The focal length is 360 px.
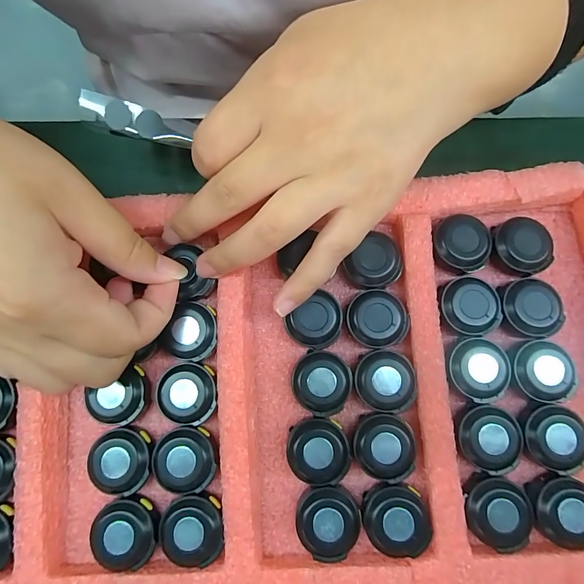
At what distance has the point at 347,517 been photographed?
0.539ft

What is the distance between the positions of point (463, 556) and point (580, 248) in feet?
0.54

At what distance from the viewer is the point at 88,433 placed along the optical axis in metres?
0.18

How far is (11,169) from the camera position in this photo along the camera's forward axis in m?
0.12

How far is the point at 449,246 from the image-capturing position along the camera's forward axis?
0.611 feet

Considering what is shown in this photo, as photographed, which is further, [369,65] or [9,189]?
[369,65]

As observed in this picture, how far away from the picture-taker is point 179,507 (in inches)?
6.64

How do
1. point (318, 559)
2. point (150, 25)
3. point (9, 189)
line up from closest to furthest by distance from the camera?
1. point (9, 189)
2. point (318, 559)
3. point (150, 25)

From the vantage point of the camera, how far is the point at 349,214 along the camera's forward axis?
0.520 feet

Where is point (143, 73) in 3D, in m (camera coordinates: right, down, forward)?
(-0.104, -0.153, 0.253)

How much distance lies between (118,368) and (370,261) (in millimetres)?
130

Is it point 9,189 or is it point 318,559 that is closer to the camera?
point 9,189

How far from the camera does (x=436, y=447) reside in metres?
0.17

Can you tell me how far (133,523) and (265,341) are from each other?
10.3cm

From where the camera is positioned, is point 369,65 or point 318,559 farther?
point 318,559

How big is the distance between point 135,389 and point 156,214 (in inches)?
3.56

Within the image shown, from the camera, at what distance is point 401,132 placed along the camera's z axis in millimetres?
152

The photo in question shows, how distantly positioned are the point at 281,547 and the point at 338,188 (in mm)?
169

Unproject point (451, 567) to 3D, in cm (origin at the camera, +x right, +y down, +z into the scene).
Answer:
(7.0, 12.1, 15.9)

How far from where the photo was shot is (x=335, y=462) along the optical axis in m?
0.17

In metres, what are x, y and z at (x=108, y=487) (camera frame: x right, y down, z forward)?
(-0.087, 0.093, 0.172)

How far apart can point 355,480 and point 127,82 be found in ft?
1.14

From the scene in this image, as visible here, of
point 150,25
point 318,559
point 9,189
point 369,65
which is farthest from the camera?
point 150,25
